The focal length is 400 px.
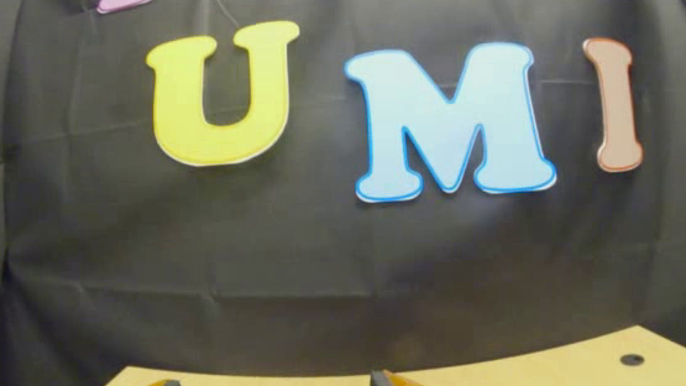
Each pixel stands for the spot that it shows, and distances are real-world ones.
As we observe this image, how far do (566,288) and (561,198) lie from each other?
0.219m

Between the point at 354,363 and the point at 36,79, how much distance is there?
119.9 cm

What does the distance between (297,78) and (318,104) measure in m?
0.082

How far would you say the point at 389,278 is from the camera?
0.751 metres

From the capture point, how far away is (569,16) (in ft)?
2.489

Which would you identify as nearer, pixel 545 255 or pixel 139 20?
pixel 545 255

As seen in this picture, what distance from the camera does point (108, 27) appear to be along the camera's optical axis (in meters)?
0.858

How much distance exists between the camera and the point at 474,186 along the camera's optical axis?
751 millimetres

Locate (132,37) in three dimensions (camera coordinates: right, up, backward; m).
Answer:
(-0.529, 0.471, -0.853)

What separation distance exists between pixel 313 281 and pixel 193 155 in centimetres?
39.5

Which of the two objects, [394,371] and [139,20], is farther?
[139,20]

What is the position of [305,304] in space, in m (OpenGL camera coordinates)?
(-0.069, -0.252, -0.755)

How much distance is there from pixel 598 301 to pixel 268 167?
0.819 metres

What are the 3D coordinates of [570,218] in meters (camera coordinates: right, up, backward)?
(0.488, -0.056, -0.741)

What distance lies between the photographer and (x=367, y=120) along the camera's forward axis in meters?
0.779

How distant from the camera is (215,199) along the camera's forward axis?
785mm

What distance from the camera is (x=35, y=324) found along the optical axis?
79.6 centimetres

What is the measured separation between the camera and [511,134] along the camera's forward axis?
2.454 feet

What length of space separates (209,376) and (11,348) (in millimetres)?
711

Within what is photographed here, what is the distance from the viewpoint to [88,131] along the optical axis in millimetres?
832
